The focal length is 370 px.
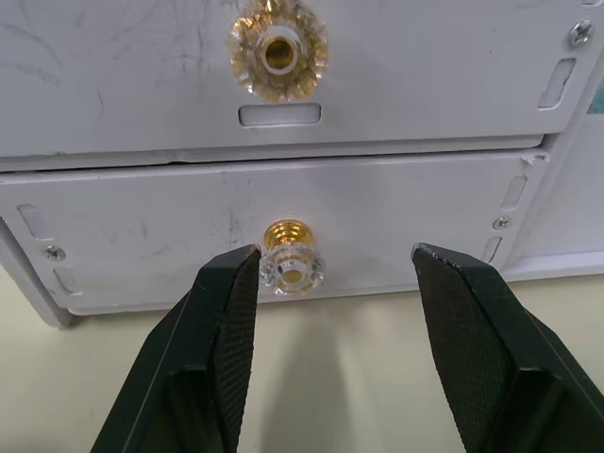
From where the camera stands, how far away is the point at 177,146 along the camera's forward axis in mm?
90

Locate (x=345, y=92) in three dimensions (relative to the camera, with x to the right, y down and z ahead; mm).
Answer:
(10, -31, 86)

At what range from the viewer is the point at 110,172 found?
9.4 cm

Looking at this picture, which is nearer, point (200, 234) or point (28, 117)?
point (28, 117)

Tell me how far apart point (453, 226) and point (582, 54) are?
0.174ft

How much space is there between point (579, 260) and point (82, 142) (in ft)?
0.542

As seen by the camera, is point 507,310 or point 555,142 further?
point 555,142

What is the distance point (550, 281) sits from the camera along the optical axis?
0.461ft

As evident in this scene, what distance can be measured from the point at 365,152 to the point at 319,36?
1.23 inches

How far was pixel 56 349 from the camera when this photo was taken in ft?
0.392

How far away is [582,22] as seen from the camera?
8.1 centimetres

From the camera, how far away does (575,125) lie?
9.8 cm

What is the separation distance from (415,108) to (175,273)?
0.277 feet

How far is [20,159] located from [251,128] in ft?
0.189

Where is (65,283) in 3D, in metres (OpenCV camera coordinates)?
(-0.073, 0.018, 0.113)

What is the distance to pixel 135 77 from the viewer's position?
0.262ft

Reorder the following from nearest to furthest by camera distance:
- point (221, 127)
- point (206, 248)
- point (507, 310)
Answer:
1. point (507, 310)
2. point (221, 127)
3. point (206, 248)

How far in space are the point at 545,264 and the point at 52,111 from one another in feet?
0.522

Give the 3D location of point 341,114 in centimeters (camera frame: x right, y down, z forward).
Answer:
(0.9, -2.7, 8.9)

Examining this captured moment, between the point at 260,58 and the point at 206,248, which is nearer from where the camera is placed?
the point at 260,58

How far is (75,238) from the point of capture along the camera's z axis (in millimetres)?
104

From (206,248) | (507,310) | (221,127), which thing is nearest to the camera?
(507,310)

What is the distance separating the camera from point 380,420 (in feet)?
0.333
